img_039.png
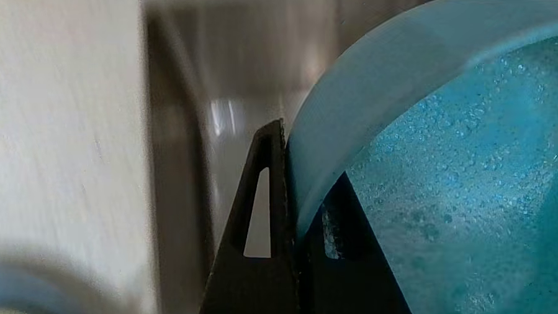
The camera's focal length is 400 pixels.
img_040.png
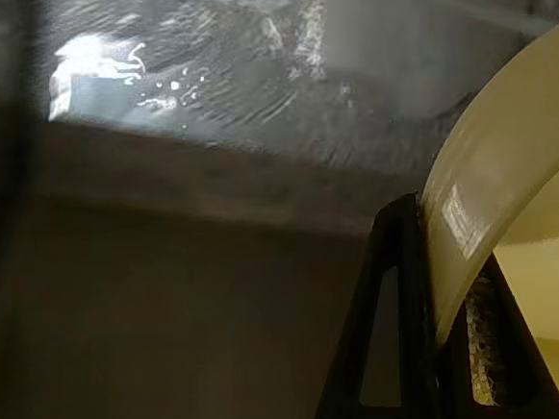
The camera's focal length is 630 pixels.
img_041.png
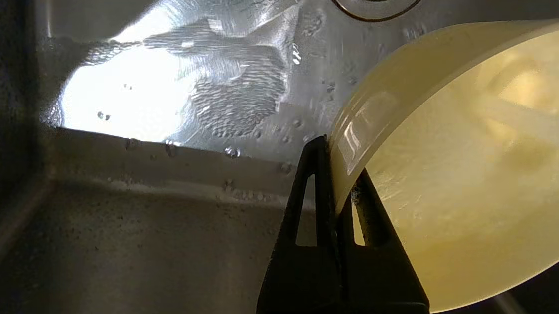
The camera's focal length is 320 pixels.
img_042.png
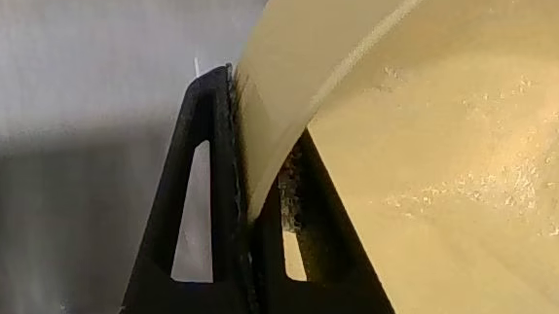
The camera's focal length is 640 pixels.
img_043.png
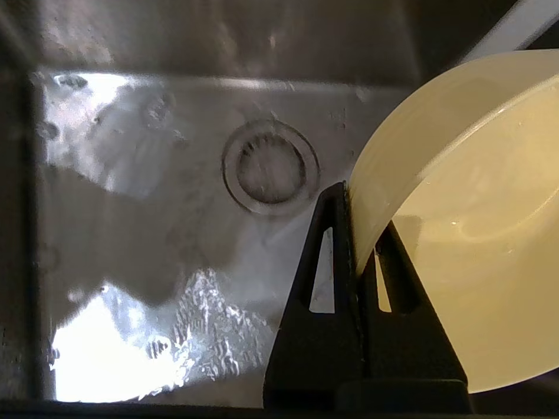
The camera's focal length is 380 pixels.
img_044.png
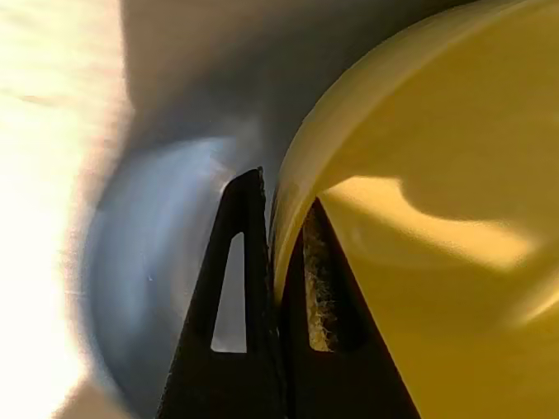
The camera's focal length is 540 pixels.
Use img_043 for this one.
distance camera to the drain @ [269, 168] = 0.457 m.
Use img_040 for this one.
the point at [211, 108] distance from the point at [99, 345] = 0.167 m.
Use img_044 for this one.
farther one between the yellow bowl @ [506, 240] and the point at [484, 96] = The yellow bowl @ [506, 240].
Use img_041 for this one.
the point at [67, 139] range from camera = 0.282 m.
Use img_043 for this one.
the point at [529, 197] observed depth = 0.154 m.
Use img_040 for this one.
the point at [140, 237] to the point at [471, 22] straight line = 0.264 m.
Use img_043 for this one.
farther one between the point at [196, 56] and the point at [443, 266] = The point at [196, 56].
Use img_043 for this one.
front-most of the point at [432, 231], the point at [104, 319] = The point at [432, 231].
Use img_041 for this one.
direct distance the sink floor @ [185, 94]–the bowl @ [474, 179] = 0.231 m.
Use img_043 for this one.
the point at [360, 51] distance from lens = 0.424 m.
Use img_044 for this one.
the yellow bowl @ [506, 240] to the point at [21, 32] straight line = 0.146 m.
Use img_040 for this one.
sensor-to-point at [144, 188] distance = 0.424 m.
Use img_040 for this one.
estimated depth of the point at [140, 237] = 0.405 m.
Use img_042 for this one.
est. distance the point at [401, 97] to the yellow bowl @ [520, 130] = 0.032 m.
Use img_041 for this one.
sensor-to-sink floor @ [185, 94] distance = 0.288 m.
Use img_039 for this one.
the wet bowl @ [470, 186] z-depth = 0.153 m.
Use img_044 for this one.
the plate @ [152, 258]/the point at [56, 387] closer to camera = The plate @ [152, 258].
